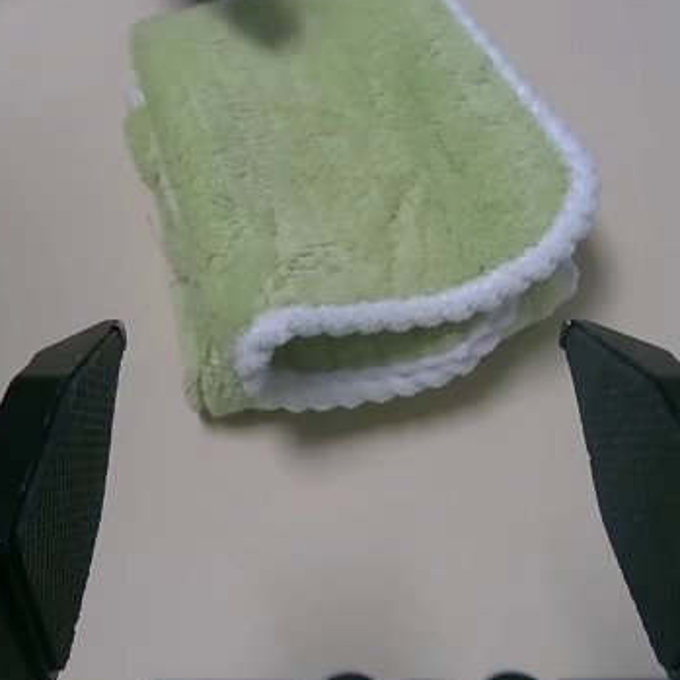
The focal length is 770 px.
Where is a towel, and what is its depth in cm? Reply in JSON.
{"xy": [375, 201], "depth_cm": 23.7}
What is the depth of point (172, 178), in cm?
24.2
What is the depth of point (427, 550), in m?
0.212
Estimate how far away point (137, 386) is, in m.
0.246
